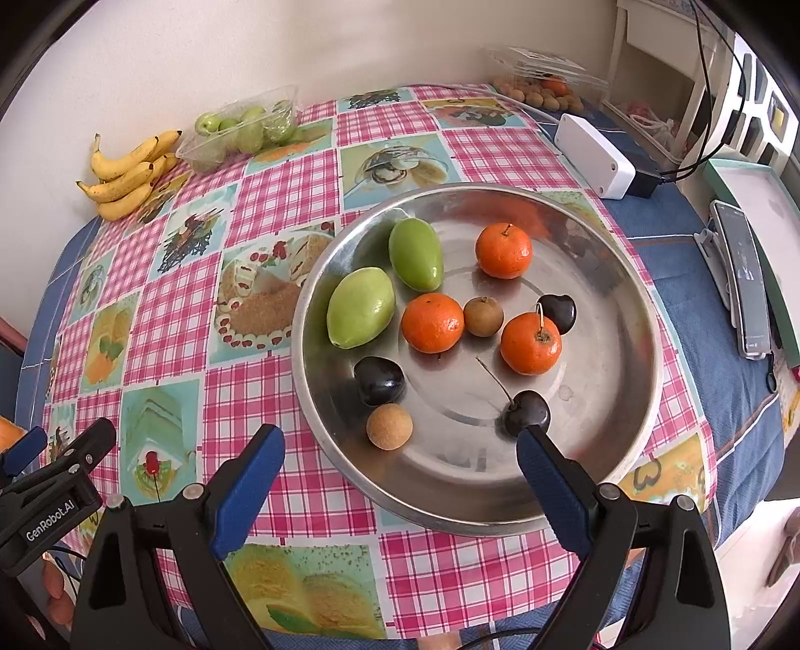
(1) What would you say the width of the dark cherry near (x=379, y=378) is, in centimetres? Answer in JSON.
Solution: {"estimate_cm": 2.7}
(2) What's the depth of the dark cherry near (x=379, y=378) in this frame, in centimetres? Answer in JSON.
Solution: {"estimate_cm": 16.9}
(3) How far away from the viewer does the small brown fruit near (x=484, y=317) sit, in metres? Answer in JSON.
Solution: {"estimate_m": 0.173}
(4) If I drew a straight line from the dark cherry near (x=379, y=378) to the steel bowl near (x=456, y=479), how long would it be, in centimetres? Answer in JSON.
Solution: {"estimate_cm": 7.3}
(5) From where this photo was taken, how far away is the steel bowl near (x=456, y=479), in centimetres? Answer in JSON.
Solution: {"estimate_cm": 15.9}
